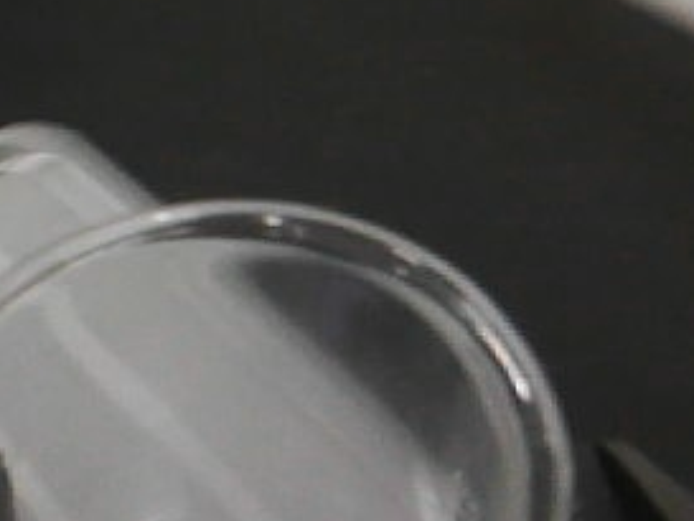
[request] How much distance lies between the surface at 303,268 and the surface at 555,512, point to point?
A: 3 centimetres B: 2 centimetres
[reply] A
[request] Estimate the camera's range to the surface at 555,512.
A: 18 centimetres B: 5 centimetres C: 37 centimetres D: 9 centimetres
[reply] D
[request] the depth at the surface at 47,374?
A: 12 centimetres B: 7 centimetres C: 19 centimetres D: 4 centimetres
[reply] A
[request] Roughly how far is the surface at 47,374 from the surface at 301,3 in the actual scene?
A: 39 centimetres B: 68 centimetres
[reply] A
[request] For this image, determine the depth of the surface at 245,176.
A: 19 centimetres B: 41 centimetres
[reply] B
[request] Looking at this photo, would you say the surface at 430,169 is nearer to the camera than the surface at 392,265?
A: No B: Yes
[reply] A
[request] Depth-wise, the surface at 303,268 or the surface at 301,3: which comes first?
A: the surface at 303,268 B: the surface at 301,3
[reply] A
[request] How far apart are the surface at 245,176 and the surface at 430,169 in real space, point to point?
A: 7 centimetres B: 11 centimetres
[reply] A
